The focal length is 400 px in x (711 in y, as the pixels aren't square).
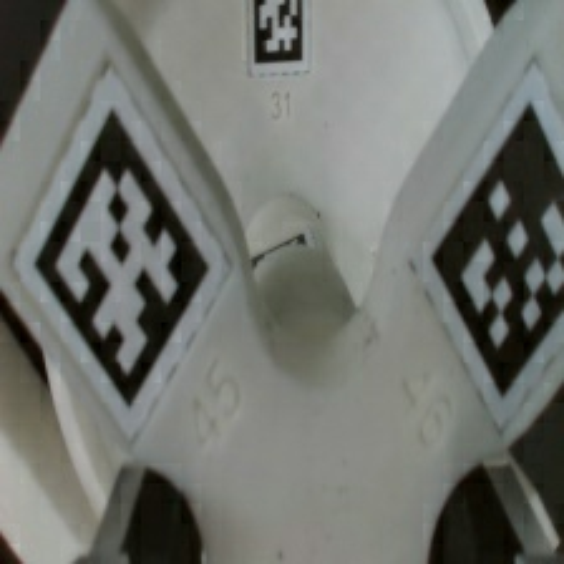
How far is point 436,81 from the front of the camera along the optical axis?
0.170 meters

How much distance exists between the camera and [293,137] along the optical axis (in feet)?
0.555

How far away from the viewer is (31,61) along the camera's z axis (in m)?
0.159

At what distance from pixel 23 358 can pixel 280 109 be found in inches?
5.09

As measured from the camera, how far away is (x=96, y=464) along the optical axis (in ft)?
0.567

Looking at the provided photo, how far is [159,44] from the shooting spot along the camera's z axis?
6.26 inches

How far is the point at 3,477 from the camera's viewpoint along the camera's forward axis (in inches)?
6.23

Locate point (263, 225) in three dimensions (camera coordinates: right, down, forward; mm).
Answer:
(-10, -13, 170)

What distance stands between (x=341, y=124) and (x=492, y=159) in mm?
114

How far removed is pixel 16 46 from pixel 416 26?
6.36 inches

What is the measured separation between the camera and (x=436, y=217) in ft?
0.200

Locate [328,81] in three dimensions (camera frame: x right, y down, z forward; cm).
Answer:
(1.8, -4.6, 16.7)

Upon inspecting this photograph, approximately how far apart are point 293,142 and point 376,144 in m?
0.036

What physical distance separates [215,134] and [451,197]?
0.401 ft

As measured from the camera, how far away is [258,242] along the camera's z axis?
0.541ft

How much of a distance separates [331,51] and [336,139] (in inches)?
0.80

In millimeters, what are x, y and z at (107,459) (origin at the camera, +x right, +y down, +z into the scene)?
(-79, 45, 177)

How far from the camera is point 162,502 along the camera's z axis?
69 mm
